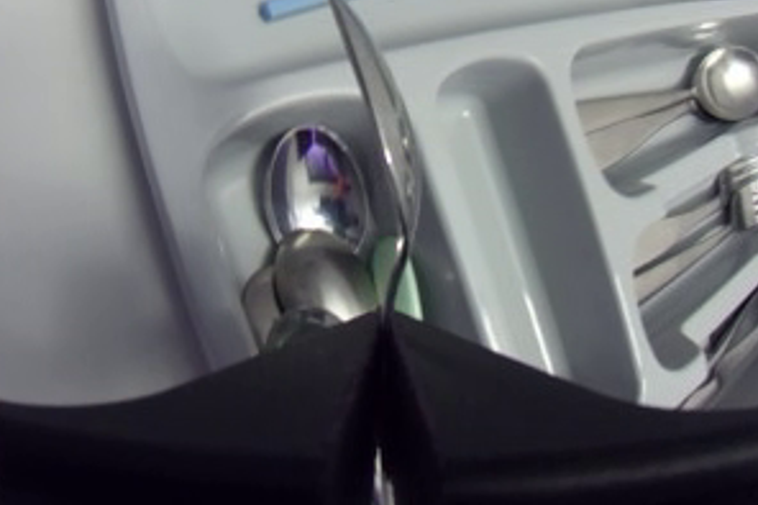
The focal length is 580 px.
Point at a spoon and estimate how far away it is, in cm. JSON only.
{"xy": [316, 198], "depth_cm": 16.2}
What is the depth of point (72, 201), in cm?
14.7
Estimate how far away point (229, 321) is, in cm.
13.0
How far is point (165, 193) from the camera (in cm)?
12.9
